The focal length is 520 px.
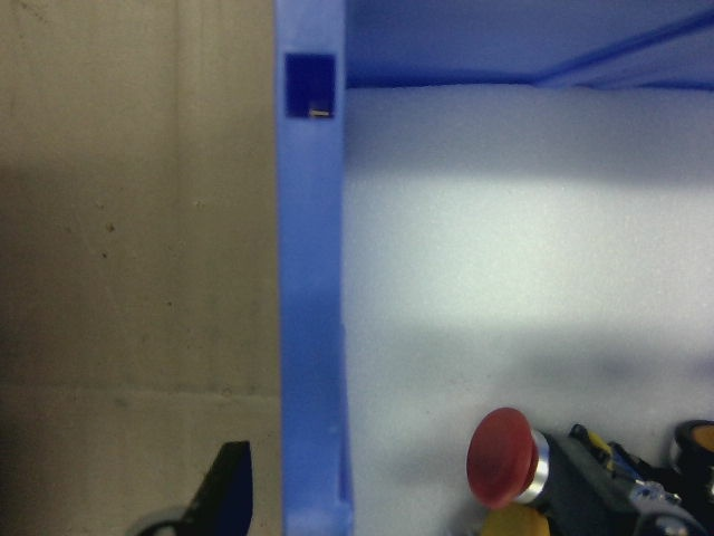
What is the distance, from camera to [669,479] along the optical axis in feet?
0.759

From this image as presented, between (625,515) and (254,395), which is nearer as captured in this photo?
(625,515)

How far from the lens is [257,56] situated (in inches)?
8.09

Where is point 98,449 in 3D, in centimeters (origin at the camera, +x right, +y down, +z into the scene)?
(-12.2, 8.5, 23.9)

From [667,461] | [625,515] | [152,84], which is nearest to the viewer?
[625,515]

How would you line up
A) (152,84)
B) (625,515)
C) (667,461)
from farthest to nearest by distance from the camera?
1. (667,461)
2. (152,84)
3. (625,515)

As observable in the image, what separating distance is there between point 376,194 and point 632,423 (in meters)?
0.165

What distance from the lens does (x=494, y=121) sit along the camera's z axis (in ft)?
0.697

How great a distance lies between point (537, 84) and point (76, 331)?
22.1 cm

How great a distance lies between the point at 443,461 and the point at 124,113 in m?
0.206

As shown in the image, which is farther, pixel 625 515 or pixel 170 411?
pixel 170 411

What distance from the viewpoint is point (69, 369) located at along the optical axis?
230mm

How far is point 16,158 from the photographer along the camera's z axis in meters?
0.210

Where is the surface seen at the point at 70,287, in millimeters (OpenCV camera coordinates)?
(-125, 9, 222)

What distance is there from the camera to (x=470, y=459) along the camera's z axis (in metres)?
0.236

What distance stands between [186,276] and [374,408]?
101mm

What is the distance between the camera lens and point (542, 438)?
0.220 meters

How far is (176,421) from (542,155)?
20.0 cm

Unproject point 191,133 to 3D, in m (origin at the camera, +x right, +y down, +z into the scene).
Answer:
(-0.070, -0.055, 0.211)

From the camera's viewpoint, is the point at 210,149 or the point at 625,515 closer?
the point at 625,515

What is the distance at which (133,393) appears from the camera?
0.233 metres

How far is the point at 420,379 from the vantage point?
0.759ft
